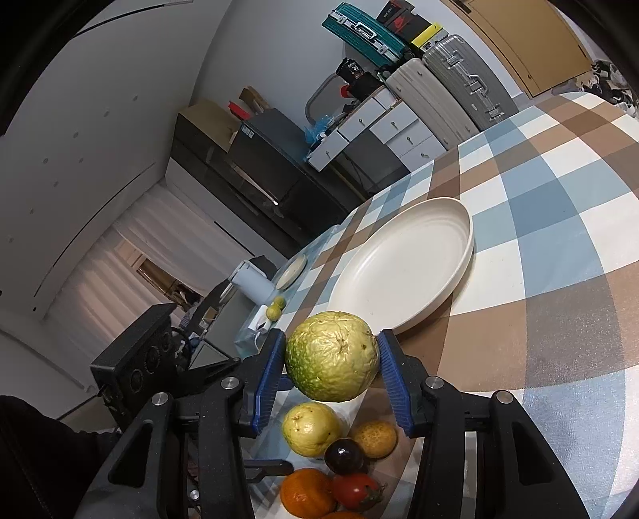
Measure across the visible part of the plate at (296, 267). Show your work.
Actual size ≈ 19.7 cm
Opposite edges: (277, 290), (306, 256)
Size in the image = √((306 - 277)² + (290 - 256)²) = 45 px
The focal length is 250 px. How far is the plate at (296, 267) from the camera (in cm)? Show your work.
Distance = focal length · actual size / size in the image = 250 · 19.7 / 45 = 109.4 cm
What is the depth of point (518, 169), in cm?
20.6
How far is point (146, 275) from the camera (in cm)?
282.4
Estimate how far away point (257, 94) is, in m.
1.986
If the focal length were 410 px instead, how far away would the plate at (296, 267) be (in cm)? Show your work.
Distance = focal length · actual size / size in the image = 410 · 19.7 / 45 = 179.5 cm
